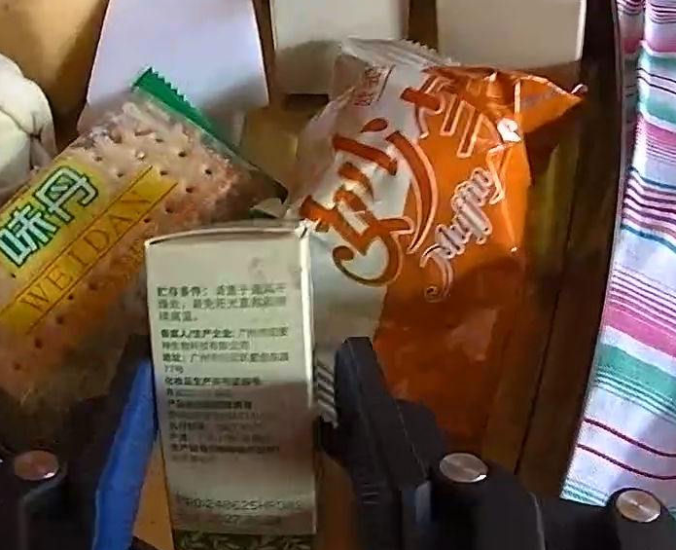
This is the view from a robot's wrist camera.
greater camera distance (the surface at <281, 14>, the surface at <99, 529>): The surface at <281, 14>.
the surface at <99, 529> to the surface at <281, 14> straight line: 17.9 cm.
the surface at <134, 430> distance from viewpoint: 9.2 cm.
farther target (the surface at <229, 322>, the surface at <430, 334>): The surface at <430, 334>.
